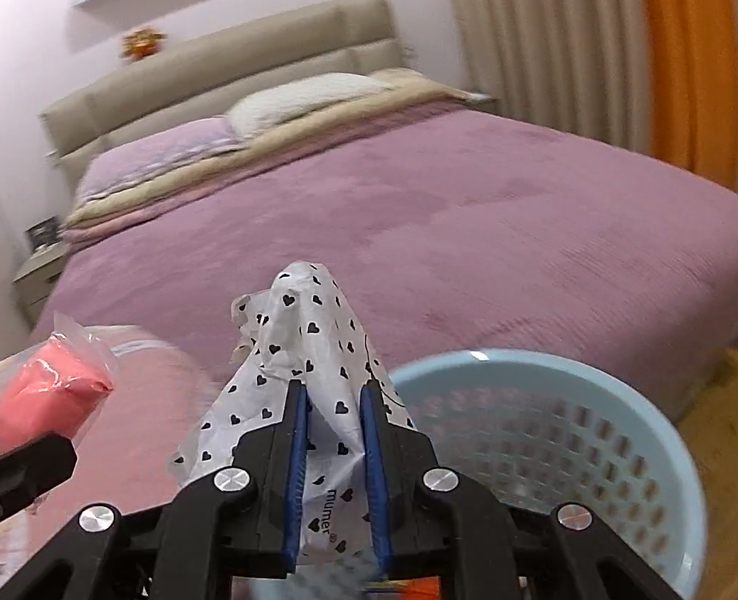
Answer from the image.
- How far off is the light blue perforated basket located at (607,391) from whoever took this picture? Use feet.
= 0.9
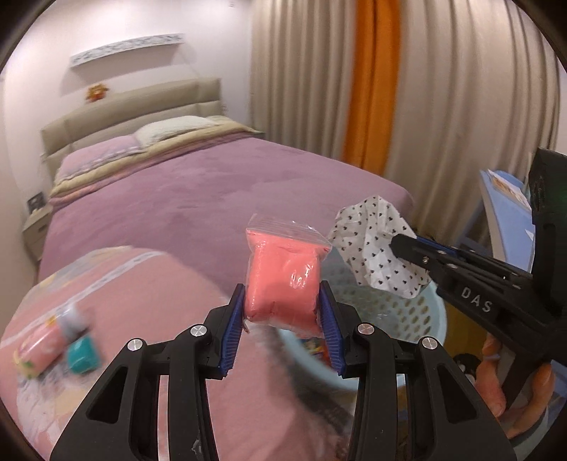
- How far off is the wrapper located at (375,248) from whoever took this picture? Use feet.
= 0.5
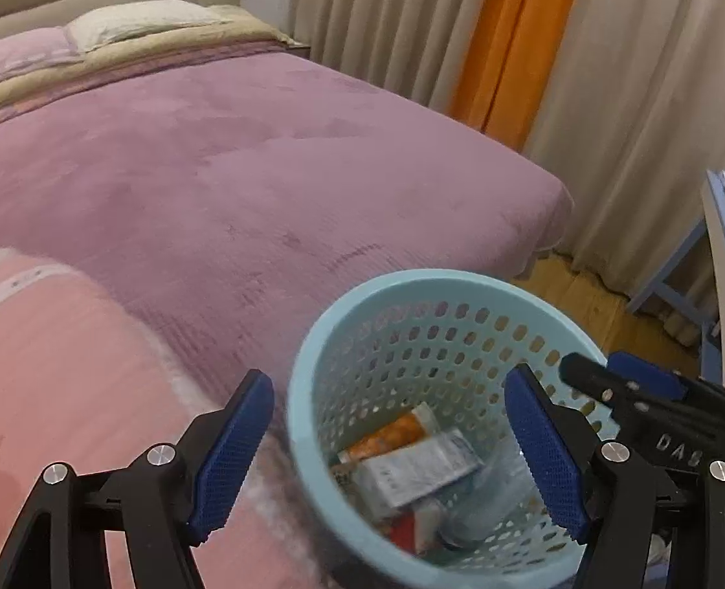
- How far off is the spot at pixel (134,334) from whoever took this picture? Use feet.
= 0.7
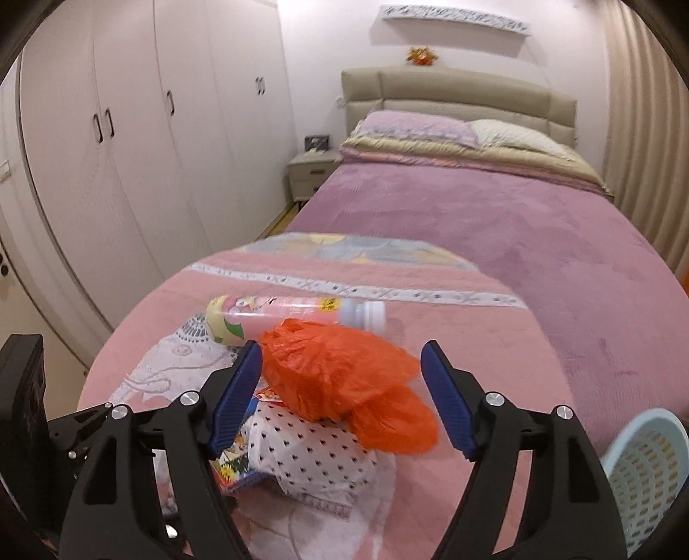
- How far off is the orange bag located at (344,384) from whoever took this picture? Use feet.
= 0.5
